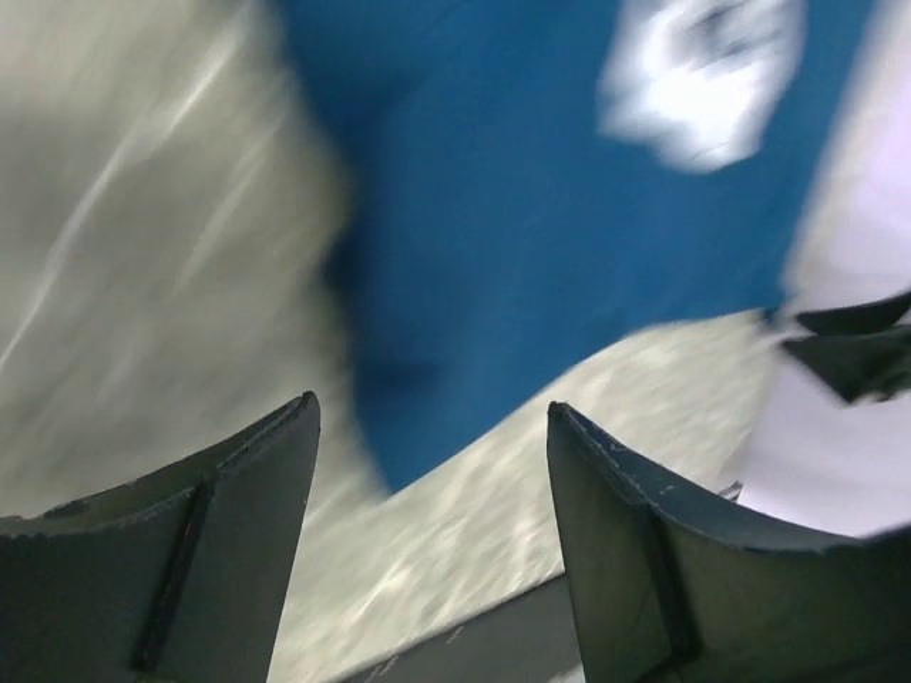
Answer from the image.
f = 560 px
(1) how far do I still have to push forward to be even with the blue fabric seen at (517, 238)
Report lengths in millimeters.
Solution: 104
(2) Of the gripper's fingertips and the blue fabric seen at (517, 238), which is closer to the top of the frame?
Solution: the blue fabric seen at (517, 238)
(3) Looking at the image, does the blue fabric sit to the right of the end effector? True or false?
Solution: true
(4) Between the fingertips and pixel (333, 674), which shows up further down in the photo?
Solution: pixel (333, 674)
